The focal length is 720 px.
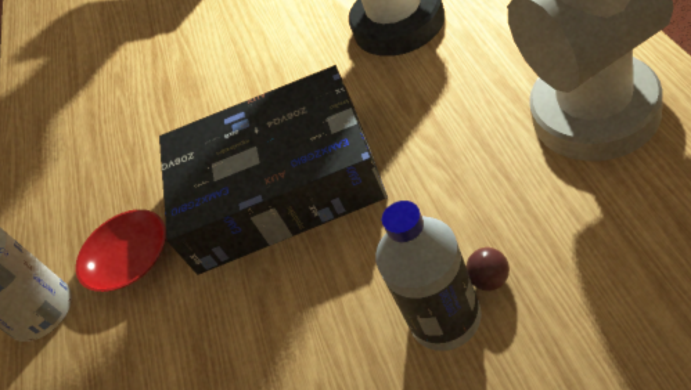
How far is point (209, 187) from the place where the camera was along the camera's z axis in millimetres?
766

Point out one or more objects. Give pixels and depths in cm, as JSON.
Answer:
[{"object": "bowl", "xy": [121, 251], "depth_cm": 84.1}, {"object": "box", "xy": [266, 170], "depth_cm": 75.5}, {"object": "bottle", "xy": [427, 277], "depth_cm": 55.8}]

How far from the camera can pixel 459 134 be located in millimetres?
793

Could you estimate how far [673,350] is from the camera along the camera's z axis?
578 mm

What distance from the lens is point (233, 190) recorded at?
0.753 metres

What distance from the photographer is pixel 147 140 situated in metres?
0.956

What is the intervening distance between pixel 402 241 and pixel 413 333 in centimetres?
13.8

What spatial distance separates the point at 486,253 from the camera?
2.112ft

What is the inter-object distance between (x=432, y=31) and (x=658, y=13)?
0.330 m

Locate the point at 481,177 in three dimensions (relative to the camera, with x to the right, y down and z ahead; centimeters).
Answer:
(14.2, -1.8, 74.7)

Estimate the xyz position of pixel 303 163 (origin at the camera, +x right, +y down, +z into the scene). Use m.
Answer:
(-0.042, -0.032, 0.744)

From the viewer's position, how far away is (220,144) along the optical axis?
80.2 cm

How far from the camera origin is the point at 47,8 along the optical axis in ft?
4.131
